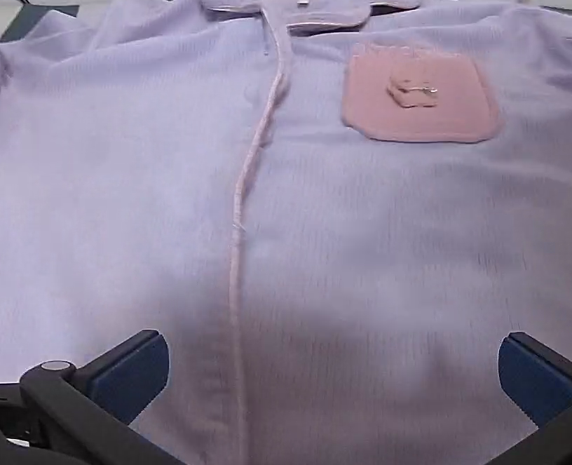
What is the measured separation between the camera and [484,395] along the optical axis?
0.673 feet

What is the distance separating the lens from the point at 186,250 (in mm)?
268

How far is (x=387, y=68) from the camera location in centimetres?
35.6

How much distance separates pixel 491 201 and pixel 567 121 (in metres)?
0.100

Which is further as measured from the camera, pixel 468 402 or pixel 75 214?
pixel 75 214

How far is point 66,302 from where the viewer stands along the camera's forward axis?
0.256m

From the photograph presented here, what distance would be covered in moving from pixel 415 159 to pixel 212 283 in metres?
0.139

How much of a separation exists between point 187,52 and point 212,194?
0.484ft

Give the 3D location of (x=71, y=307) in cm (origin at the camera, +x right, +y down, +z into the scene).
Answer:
(-11.0, 3.9, 25.4)

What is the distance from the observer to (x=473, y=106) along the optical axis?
332 mm

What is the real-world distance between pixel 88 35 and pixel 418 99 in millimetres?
307

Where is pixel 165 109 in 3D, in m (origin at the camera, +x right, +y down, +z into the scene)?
(-0.082, -0.083, 0.344)

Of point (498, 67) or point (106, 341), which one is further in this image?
point (498, 67)

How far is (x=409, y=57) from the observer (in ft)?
1.209

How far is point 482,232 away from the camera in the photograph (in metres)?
0.266

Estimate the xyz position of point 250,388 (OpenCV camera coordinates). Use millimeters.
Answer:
(-16, 66, 217)

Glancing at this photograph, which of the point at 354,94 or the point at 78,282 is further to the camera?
the point at 354,94

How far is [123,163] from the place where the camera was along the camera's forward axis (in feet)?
1.031

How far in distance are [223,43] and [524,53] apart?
0.786 ft

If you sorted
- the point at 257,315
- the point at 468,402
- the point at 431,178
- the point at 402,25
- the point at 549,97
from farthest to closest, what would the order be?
the point at 402,25 > the point at 549,97 > the point at 431,178 > the point at 257,315 > the point at 468,402

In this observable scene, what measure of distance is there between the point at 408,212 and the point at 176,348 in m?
0.138

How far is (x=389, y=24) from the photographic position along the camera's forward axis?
40.6 cm

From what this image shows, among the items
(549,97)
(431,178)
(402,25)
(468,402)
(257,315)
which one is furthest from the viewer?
(402,25)
